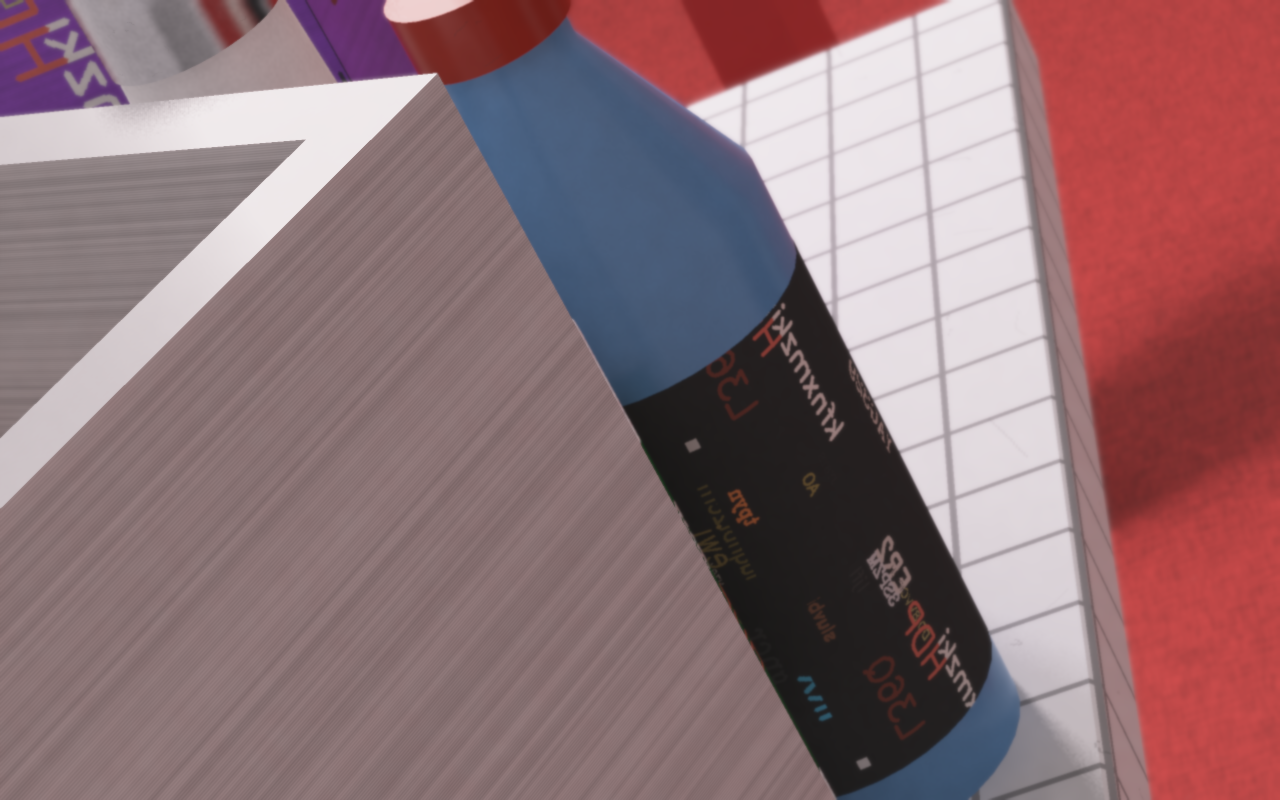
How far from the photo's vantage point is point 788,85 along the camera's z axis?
91.1cm

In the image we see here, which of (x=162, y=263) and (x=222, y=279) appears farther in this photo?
(x=162, y=263)

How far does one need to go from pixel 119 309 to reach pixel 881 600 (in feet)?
0.580

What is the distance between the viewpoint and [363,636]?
404mm

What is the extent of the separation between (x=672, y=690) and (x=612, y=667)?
1.3 cm

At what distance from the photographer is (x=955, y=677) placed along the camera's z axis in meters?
0.602

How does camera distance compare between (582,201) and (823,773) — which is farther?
(823,773)

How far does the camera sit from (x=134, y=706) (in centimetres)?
37.7

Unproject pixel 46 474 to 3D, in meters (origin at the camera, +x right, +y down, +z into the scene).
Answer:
(-0.069, 0.009, 0.368)

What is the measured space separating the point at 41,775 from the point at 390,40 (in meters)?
0.340

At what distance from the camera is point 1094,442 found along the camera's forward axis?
738mm

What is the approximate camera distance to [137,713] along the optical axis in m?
0.377

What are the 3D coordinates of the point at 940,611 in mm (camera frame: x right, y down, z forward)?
(57, 40, 599)

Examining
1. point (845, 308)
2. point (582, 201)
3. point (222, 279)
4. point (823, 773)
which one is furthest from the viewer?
point (845, 308)

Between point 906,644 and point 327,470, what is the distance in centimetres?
21.5

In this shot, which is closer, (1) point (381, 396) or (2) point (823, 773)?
(1) point (381, 396)

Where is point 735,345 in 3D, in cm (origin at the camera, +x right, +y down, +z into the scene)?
(1.7, -1.0, 55.7)

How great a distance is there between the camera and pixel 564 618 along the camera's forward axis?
0.431m

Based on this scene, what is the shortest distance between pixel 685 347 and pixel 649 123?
4.0 centimetres

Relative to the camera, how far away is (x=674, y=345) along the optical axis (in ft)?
1.813

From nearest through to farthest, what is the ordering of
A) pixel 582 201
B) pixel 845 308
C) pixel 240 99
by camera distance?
pixel 240 99 < pixel 582 201 < pixel 845 308

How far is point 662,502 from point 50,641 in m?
0.106

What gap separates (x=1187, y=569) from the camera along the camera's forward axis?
1.996m
